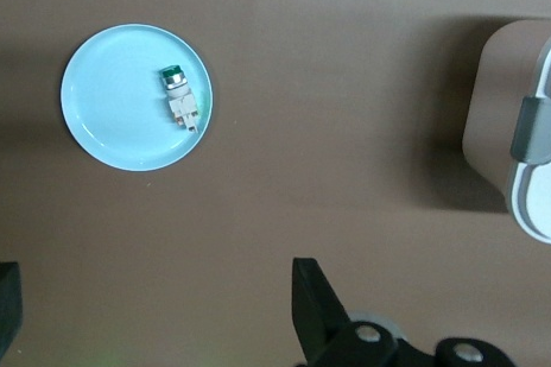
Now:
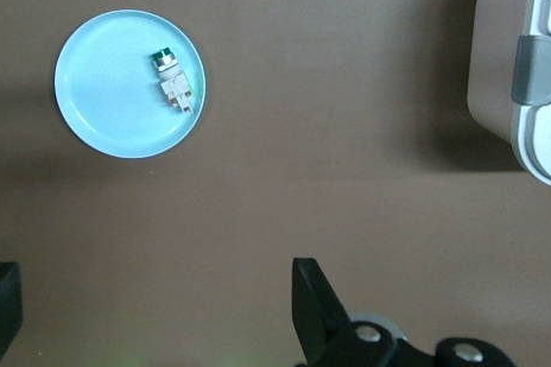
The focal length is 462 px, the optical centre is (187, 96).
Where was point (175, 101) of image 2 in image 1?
[181, 120]
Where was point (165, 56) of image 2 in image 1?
[175, 74]
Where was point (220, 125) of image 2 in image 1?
[221, 145]
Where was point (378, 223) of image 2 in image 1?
[364, 251]
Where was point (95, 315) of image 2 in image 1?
[79, 318]
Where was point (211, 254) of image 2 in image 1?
[200, 268]
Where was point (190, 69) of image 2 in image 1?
[198, 88]
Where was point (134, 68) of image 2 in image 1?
[142, 81]
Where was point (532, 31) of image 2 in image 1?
[538, 93]
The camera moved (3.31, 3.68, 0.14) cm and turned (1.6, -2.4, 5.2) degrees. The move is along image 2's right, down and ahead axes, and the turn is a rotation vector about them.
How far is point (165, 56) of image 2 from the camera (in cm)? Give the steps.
Match in image 1: (175, 74)
Lens distortion: small
With the camera's turn undone = (175, 74) rotated by (-1.6, 2.4, -5.2) degrees = (193, 87)
Parallax in y = 87 - 56 = 31 px
Pixels from centre = 87 - 96 = -9 px
Depth = (focal length × move down - pixels from centre × move ahead) / parallax = (462 × 3.68 - (-9) × 0.14) / 31 = (1700.16 - (-1.26)) / 31 = 1701.42 / 31 = 54.9 cm
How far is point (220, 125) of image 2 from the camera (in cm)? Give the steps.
Match in image 1: (221, 145)
Lens distortion: small
With the camera's turn undone = (221, 145) rotated by (-1.6, 2.4, -5.2) degrees = (246, 154)
Parallax in y = 154 - 125 = 29 px
Pixels from centre = 154 - 96 = 58 px
Depth = (focal length × move down - pixels from centre × move ahead) / parallax = (462 × 3.68 - 58 × 0.14) / 29 = (1700.16 - 8.12) / 29 = 1692.04 / 29 = 58.3 cm
